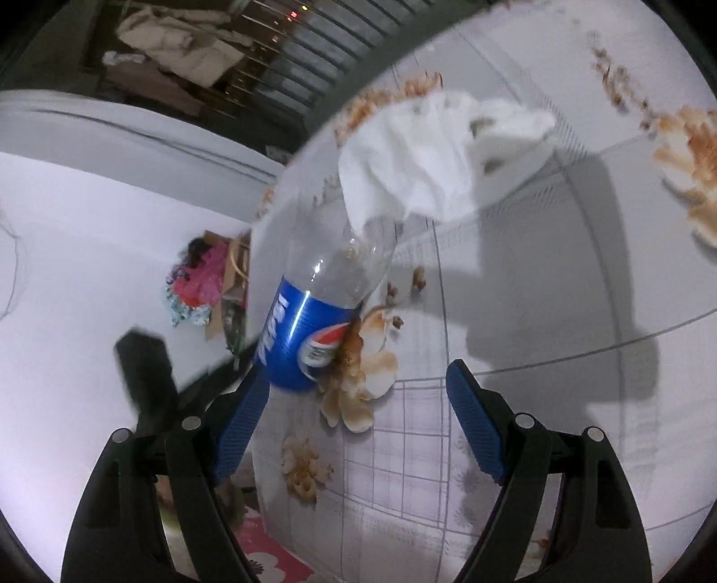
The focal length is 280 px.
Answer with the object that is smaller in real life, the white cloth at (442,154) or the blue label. the blue label
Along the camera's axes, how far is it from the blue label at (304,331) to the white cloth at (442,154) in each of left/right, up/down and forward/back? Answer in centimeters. 9.7 centimeters to the right, 12.4 centimeters up, 3.0 centimeters back
